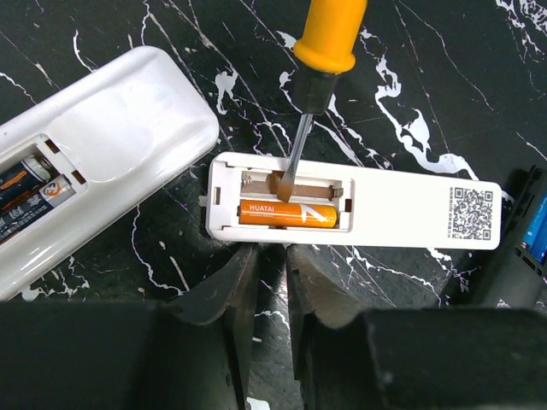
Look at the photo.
> The black holder @ [521, 256]: move left or right to align with the gripper?
A: left
B: right
A
> Quick check: is the screwdriver handle @ [329, 33] left or right of the hand in the frame?
A: right
B: left
A
> The screwdriver handle @ [329, 33] is fixed in place. Closer to the camera or farther from it: which way does the black holder @ [521, 256] have to go to reach it?
A: farther
B: closer
B
> If the robot picked up the black holder @ [521, 256] and carried it over to the screwdriver handle @ [329, 33], would it move up or down in the image?
A: down
B: up
B
